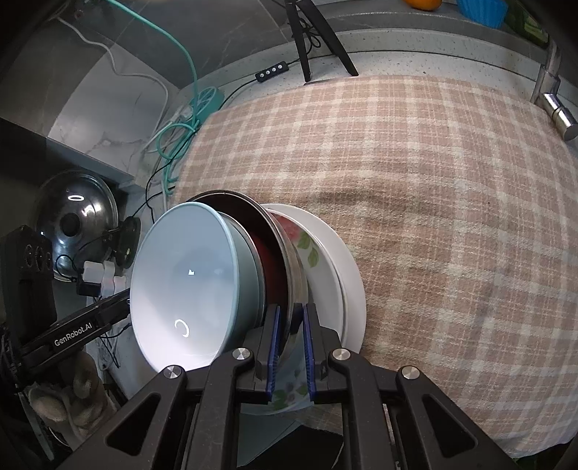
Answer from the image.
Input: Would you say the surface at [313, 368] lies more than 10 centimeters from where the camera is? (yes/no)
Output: No
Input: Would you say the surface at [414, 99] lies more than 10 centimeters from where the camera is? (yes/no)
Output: Yes
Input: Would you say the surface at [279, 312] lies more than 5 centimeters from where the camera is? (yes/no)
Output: Yes
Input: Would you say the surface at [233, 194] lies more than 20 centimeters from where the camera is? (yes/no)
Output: No
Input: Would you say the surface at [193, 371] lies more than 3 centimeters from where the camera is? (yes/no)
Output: Yes
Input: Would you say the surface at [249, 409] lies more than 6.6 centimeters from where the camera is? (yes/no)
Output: Yes
